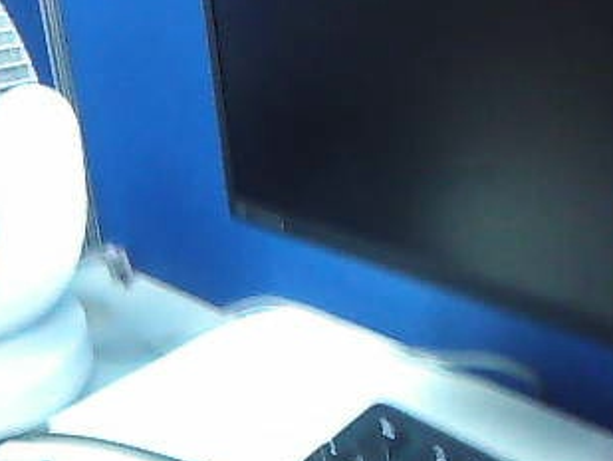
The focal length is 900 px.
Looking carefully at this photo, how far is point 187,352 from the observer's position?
1.780 feet

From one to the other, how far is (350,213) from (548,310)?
90 millimetres

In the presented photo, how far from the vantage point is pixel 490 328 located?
20.13 inches

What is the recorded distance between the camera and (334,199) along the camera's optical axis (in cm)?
37.4

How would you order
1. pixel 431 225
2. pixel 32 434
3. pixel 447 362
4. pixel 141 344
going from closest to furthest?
pixel 431 225
pixel 32 434
pixel 447 362
pixel 141 344

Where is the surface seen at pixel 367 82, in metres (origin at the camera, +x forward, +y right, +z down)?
(0.339, 0.022, -0.054)

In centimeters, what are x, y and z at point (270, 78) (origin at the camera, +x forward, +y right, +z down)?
(37.1, -1.5, -6.1)

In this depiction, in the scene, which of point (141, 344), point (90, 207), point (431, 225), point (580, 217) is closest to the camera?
point (580, 217)

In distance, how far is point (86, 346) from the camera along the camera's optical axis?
0.576 metres

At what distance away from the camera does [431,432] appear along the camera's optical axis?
0.407m

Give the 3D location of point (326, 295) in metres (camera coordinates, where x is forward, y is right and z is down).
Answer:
(0.597, 0.013, 0.043)

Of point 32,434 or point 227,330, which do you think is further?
point 227,330

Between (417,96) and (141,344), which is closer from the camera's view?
(417,96)

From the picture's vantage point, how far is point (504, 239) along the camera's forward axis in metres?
0.325

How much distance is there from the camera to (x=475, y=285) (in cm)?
34.4

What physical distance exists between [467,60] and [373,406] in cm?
18.5

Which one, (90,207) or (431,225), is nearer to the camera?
(431,225)

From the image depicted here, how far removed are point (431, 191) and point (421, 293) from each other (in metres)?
0.207

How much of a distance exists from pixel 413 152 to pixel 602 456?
0.204 meters

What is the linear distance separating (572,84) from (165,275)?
1.586ft

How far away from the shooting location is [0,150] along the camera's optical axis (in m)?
0.477

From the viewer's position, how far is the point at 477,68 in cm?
30.6

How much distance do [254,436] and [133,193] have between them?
30.1 centimetres
